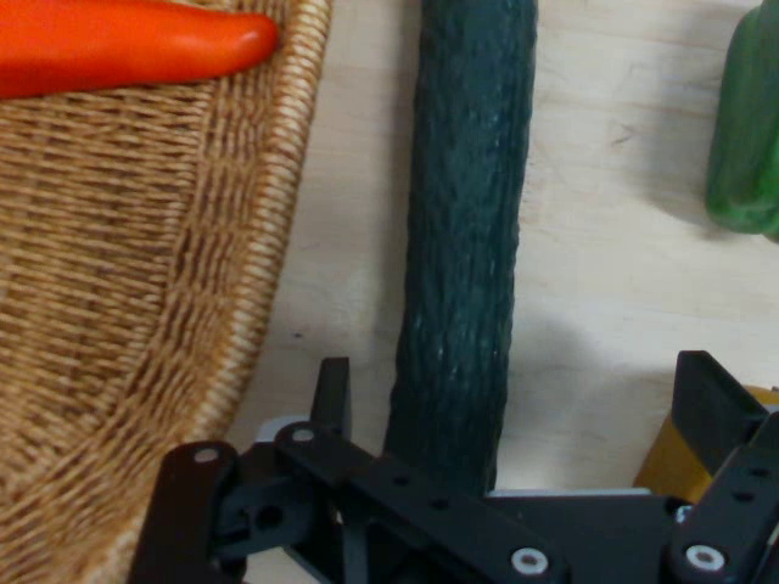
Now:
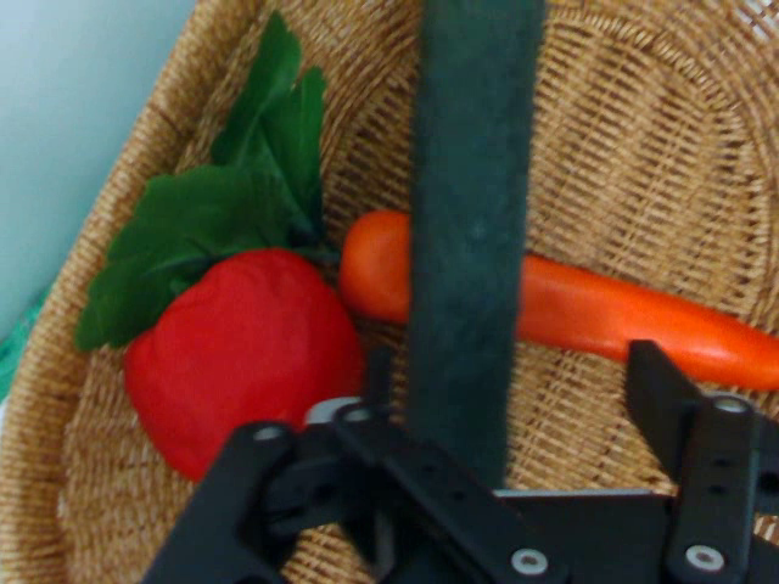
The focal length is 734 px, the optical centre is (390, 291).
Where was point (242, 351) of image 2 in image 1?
out of view
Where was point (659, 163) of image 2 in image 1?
out of view
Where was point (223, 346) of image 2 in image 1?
out of view
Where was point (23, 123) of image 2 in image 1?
out of view
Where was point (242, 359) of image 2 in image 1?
out of view
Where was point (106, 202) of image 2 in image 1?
out of view
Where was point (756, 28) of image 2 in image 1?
out of view
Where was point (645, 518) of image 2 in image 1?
on the gripper
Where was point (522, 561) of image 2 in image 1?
on the gripper
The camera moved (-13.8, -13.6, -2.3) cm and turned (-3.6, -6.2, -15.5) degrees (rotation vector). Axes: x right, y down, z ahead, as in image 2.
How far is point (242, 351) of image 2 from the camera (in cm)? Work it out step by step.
Same point in image 1: out of view, so can't triangulate
Depth by eye ≈ 22.8 cm
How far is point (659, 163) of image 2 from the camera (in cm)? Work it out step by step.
Same point in image 1: out of view, so can't triangulate
Depth by eye ≈ 27.7 cm
